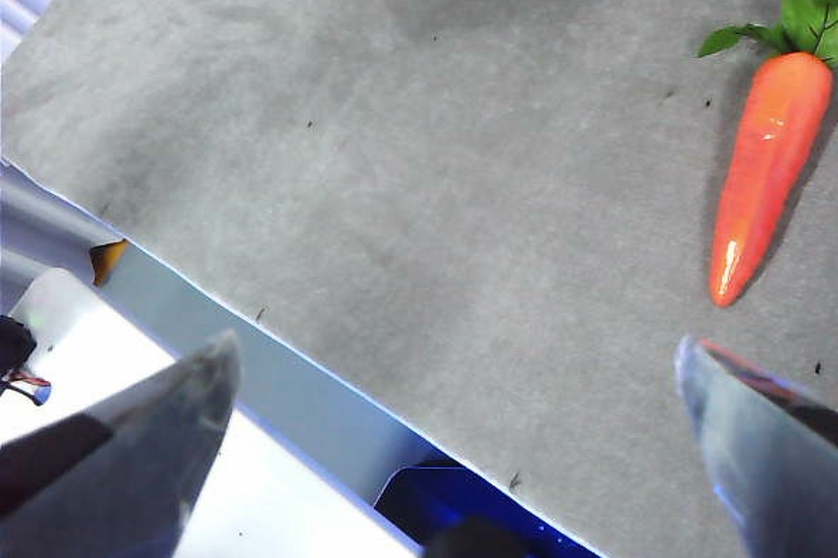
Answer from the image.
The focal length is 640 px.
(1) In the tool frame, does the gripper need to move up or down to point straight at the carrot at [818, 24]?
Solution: Up.
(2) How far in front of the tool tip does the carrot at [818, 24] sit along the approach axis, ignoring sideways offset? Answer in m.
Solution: 0.251 m.
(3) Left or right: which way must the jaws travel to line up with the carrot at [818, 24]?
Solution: Right.
